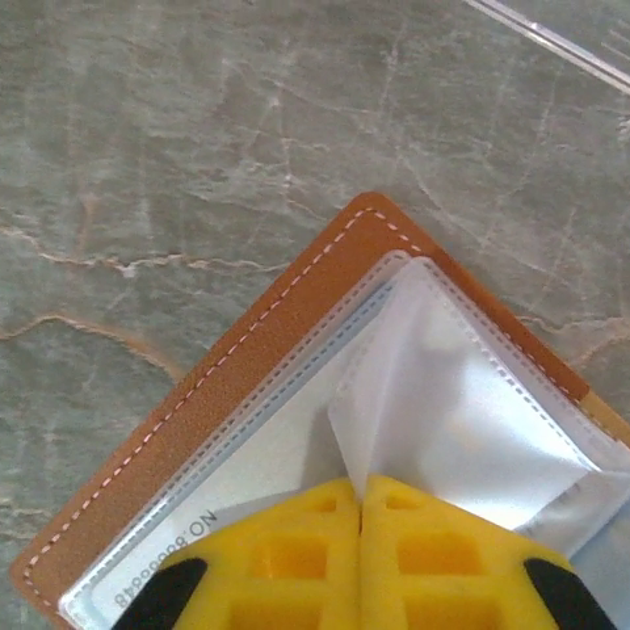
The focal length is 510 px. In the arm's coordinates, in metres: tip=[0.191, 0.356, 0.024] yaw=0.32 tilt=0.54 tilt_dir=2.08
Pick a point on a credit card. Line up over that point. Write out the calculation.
Credit card: pixel (260, 458)
Going straight down, the gripper lands at: (370, 490)
Gap right in the image ≈ -0.021 m
Gap up in the image ≈ 0.006 m
Image right, in the arm's axes = (cos(yaw), sin(yaw)) = (cos(0.32), sin(0.32)) = (0.949, 0.315)
Image up, in the arm's axes = (-sin(yaw), cos(yaw)) = (-0.315, 0.949)
Move = gap right × image right + gap up × image up = -0.021 × (0.949, 0.315) + 0.006 × (-0.315, 0.949) = (-0.022, -0.001) m
Target = tip + move = (0.191, 0.356) + (-0.022, -0.001) = (0.169, 0.355) m
Length of the move = √((-0.022)² + (-0.001)²) = 0.022 m
Lined up already (within 0.02 m)? 0.022 ≥ 0.02, so no
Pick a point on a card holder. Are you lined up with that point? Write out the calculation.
Card holder: pixel (221, 355)
Going straight down, the gripper lands at: (370, 490)
Gap right in the image ≈ -0.031 m
Gap up in the image ≈ 0.027 m
Image right, in the arm's axes = (cos(yaw), sin(yaw)) = (cos(0.32), sin(0.32)) = (0.949, 0.315)
Image up, in the arm's axes = (-sin(yaw), cos(yaw)) = (-0.315, 0.949)
Move = gap right × image right + gap up × image up = -0.031 × (0.949, 0.315) + 0.027 × (-0.315, 0.949) = (-0.038, 0.016) m
Target = tip + move = (0.191, 0.356) + (-0.038, 0.016) = (0.153, 0.372) m
Length of the move = √((-0.038)² + 0.016²) = 0.041 m
Lined up (within 0.02 m)? 0.041 ≥ 0.02, so no
